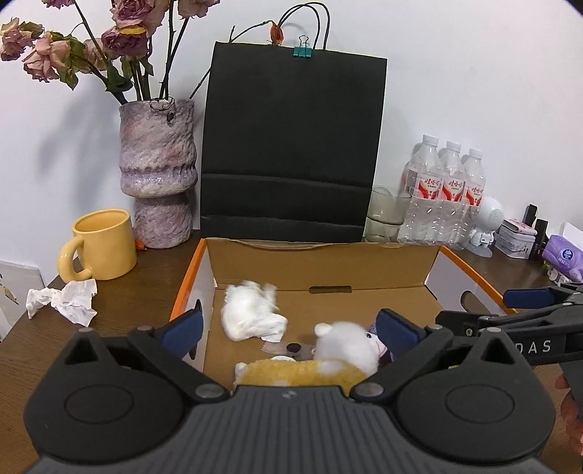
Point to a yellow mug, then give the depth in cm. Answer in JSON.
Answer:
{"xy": [104, 244], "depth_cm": 30.2}

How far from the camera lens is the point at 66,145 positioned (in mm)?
418

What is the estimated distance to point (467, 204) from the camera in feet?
1.572

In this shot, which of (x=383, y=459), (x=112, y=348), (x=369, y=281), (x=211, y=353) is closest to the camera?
(x=383, y=459)

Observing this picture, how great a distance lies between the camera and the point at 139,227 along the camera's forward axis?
1.324ft

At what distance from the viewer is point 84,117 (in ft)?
1.318

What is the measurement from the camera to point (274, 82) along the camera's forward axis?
0.330m

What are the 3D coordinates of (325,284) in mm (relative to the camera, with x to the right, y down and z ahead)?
(46, 53, 352)

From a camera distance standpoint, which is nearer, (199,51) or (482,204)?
(199,51)

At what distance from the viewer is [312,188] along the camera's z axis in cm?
39.0

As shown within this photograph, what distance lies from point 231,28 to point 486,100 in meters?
0.551

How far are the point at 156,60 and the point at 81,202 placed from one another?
0.346 m

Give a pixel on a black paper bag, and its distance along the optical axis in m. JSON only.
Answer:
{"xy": [292, 146], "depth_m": 0.365}

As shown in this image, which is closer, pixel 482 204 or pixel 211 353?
pixel 211 353

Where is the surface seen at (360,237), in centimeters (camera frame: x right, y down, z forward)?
(11.2, -1.1, 42.4)

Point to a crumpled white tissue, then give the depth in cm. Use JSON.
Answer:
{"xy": [65, 301], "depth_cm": 24.4}

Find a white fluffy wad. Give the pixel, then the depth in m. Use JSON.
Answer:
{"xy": [251, 314], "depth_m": 0.262}

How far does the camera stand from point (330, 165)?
37.6 centimetres

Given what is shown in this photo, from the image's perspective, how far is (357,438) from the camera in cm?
4.3

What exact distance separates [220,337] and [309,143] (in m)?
0.276

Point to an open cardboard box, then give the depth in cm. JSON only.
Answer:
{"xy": [321, 262], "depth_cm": 33.6}

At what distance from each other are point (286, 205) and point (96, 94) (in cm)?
46.2
